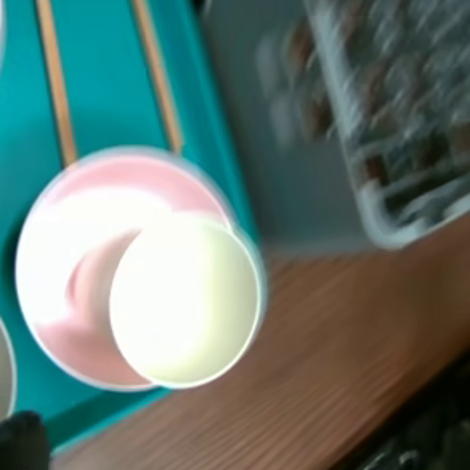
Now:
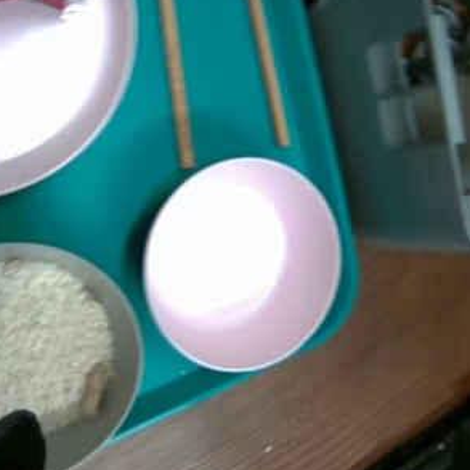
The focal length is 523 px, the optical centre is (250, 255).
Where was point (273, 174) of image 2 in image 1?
[161, 170]
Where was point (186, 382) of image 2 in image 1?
[82, 410]
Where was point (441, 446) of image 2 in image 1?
[367, 469]
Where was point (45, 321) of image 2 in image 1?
out of view
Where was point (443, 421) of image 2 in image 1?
[367, 442]
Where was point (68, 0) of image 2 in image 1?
out of view
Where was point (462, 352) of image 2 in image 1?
[380, 367]
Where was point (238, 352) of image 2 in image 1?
[134, 369]
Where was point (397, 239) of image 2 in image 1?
[301, 244]
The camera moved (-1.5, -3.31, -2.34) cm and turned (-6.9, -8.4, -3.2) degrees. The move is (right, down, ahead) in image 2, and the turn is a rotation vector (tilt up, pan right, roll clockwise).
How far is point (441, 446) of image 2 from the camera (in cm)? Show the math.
Same point in image 1: (367, 469)
Lens distortion: small
Without the rotation = (367, 469) rotated by (6.9, 8.4, 3.2) degrees = (433, 414)
Parallax in y = 414 - 446 = -32 px
Pixels from centre = 414 - 255 = 159 px
Depth = (focal length * move down - pixels from centre * move ahead) / parallax = (523 * (-3.31) - 159 * (-2.34)) / (-32) = (-1731.13 - (-372.06)) / (-32) = -1359.07 / (-32) = 42.5 cm
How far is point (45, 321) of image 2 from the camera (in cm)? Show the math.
Same point in image 1: out of view, so can't triangulate
Depth ≈ 28.4 cm
